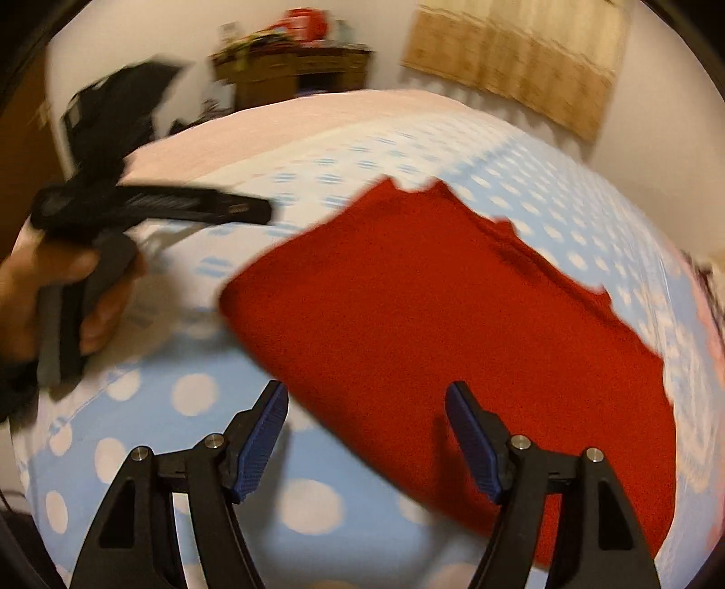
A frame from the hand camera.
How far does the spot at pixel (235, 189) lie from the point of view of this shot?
283 mm
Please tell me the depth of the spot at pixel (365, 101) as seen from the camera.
638 mm
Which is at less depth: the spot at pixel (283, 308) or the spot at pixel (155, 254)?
the spot at pixel (283, 308)
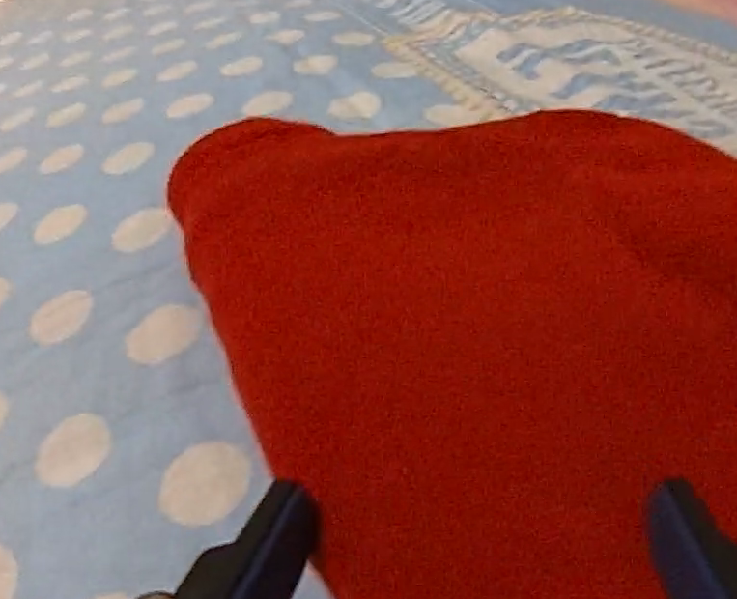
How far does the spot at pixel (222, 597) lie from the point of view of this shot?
79 mm
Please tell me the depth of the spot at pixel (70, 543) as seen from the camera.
163 mm
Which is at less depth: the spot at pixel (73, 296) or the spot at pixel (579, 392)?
the spot at pixel (579, 392)
